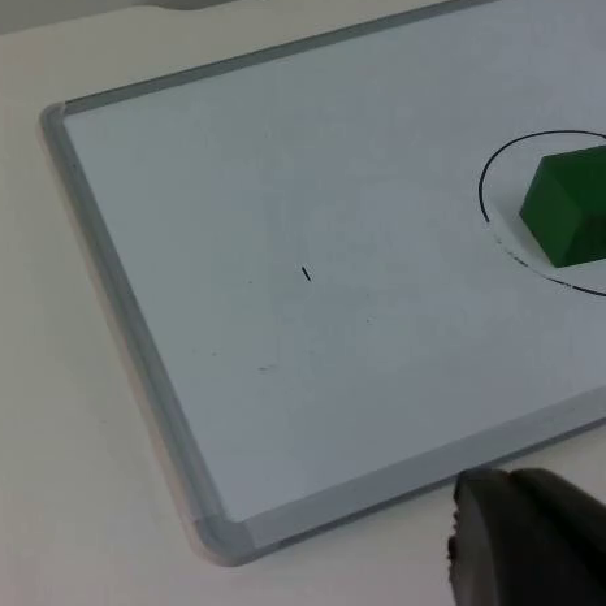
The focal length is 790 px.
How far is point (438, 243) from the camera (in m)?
0.521
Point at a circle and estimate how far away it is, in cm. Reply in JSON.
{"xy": [509, 169], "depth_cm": 56.3}
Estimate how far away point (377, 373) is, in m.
0.460
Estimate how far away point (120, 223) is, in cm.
55.2
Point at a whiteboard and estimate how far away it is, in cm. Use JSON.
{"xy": [353, 327], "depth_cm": 48.3}
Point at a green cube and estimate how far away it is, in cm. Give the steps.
Location: (563, 208)
Endpoints: (563, 154), (563, 265)
Size in the image = 265 − 154 = 111 px
Physical size ≈ 6.8 cm
Depth = focal length × physical size ÷ size in the image = 790 × 6.8 ÷ 111 = 48.4 cm
